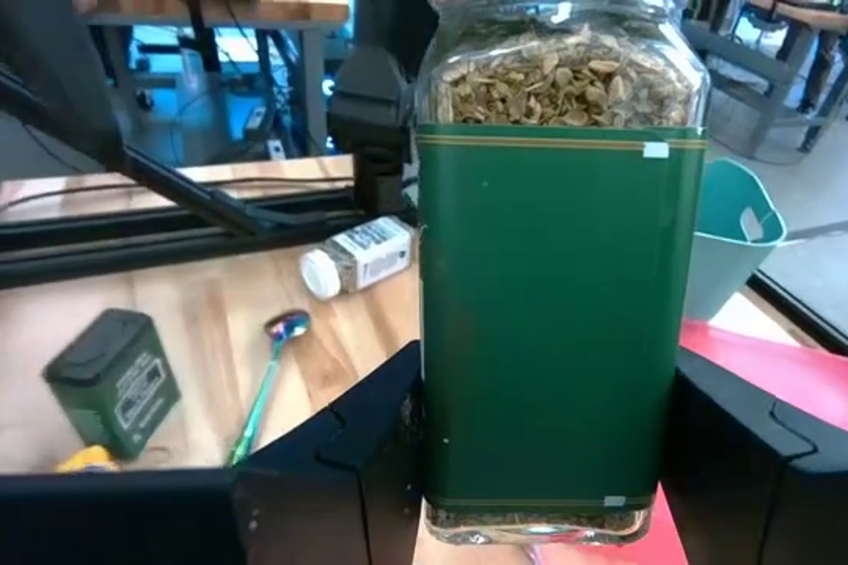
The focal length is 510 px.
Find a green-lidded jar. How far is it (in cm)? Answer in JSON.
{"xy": [564, 91], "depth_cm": 7.0}
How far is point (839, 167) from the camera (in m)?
3.34
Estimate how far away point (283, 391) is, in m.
0.39
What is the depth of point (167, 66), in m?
2.63
